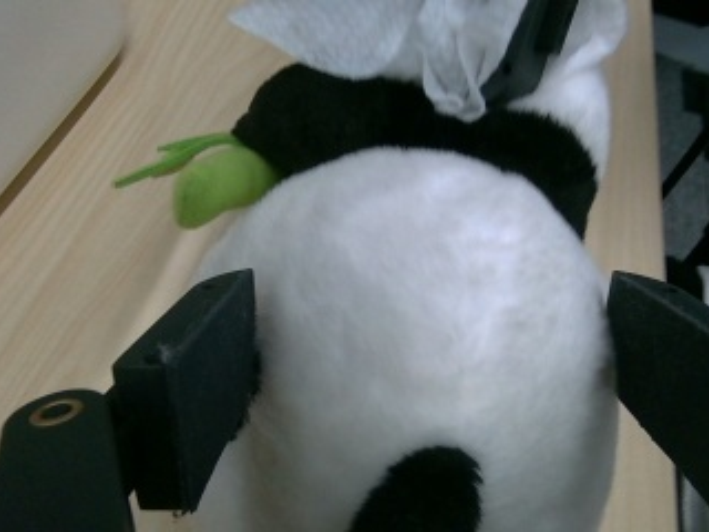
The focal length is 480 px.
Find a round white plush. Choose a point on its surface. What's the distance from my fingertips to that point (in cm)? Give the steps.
Where the fingertips would meet: at (431, 293), depth ≈ 11.2 cm
Round white plush: at (435, 331), depth ≈ 9.0 cm
Forward = object depth - fingertip depth = 9.0 - 11.2 = -2.2 cm
Right of the fingertips ≈ -0.1 cm
Down from the fingertips ≈ 0.6 cm
Straight-line distance = √(forward² + right² + down²) = √((-2.2)² + (-0.1)² + 0.6²) = 2.3 cm
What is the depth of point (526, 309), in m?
0.09
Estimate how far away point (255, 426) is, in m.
0.10
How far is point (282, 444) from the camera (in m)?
0.09
